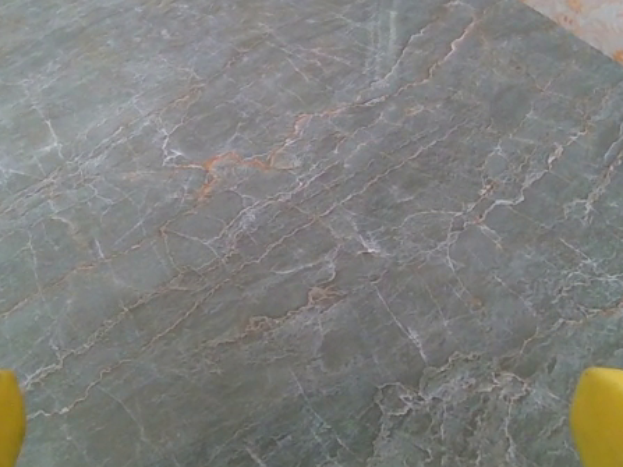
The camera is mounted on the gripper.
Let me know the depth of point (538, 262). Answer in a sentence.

In camera coordinates, point (538, 262) has a depth of 20.2 cm.

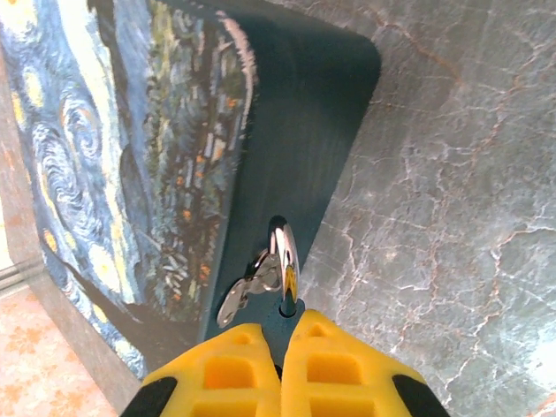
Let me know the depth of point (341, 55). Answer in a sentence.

In camera coordinates, point (341, 55) has a depth of 9.9 cm.

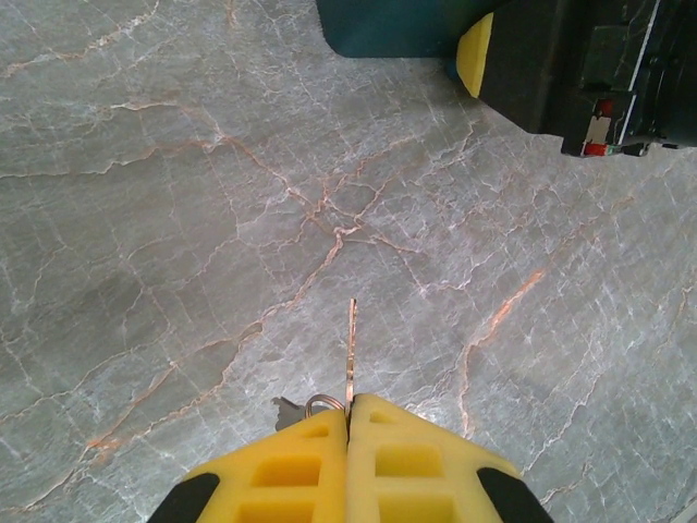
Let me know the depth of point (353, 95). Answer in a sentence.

In camera coordinates, point (353, 95) has a depth of 20.8 cm.

